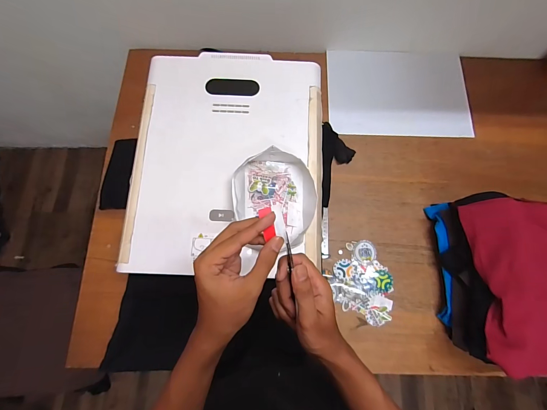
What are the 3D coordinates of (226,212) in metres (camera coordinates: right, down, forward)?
(-0.096, 0.016, 0.590)

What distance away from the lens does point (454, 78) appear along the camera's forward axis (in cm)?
87.5

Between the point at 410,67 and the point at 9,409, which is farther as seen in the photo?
the point at 9,409

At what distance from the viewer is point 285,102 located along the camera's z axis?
2.140 feet

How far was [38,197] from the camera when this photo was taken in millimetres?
1609

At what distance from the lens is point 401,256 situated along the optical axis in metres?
0.740

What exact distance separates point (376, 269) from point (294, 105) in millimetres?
449

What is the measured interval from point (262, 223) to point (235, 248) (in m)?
0.040

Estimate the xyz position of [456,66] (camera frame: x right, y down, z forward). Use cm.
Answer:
(55.3, -41.7, 86.8)

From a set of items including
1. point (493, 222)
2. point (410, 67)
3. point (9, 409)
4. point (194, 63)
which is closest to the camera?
point (493, 222)

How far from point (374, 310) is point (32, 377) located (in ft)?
5.210

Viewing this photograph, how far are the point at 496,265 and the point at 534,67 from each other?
0.721 m

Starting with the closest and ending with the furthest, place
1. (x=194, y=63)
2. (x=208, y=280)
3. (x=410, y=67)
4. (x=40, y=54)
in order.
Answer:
(x=208, y=280), (x=194, y=63), (x=410, y=67), (x=40, y=54)

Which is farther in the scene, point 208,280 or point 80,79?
point 80,79

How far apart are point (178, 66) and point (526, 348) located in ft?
3.088

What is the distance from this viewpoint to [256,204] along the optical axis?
1.928 feet

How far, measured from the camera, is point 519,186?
2.575 feet

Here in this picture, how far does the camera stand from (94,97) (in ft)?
5.609

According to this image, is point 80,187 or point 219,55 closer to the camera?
point 219,55

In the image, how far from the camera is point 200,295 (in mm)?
306

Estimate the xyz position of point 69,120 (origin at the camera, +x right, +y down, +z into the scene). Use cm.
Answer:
(-121.6, -50.6, 171.3)

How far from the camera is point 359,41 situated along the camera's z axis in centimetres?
101.1

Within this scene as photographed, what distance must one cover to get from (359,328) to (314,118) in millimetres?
508
